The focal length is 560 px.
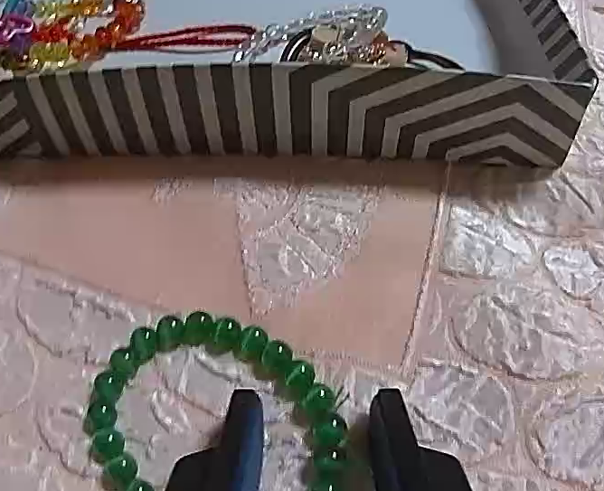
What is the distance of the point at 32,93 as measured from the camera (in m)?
0.157

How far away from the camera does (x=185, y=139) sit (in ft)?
0.568

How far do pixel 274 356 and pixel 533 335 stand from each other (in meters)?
0.067

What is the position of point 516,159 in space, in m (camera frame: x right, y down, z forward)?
(0.070, -0.028, 0.171)

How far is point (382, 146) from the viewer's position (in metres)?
0.172

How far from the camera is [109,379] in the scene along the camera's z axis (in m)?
0.127

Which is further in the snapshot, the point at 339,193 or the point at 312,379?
the point at 339,193

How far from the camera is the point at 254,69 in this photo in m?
0.150

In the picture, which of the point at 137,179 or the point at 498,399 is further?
the point at 137,179

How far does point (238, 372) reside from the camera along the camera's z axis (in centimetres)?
13.2

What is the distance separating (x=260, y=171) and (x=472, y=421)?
9.8cm

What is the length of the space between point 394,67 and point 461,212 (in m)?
0.047

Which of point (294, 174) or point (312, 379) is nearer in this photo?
point (312, 379)

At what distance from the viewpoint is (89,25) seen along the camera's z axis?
0.762 feet

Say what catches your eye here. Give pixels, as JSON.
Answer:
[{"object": "green bead bracelet", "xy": [223, 424]}]

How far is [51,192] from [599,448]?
17.9cm

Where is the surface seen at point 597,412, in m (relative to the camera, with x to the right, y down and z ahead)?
(0.074, 0.041, 0.122)

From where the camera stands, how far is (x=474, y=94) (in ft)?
0.499
